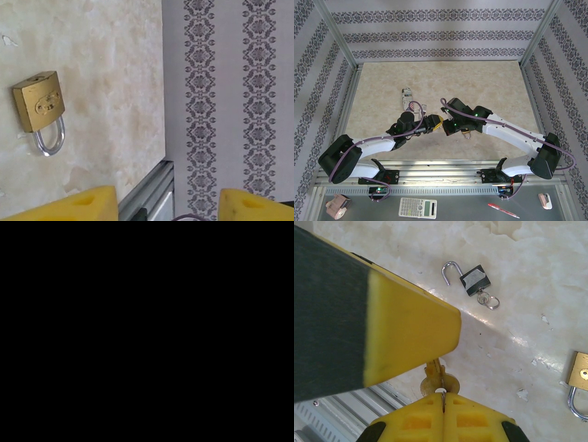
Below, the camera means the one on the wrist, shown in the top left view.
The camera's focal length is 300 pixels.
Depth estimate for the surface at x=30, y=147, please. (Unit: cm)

Depth: 26.7 centimetres.

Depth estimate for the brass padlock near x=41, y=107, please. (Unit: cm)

Depth: 25.4 centimetres.

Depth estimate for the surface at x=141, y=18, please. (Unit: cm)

Depth: 52.2 centimetres.

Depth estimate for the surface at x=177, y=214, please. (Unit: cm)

Depth: 75.6 centimetres.

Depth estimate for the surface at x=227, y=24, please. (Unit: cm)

Depth: 65.2 centimetres.

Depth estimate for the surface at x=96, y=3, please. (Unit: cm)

Depth: 36.7 centimetres.

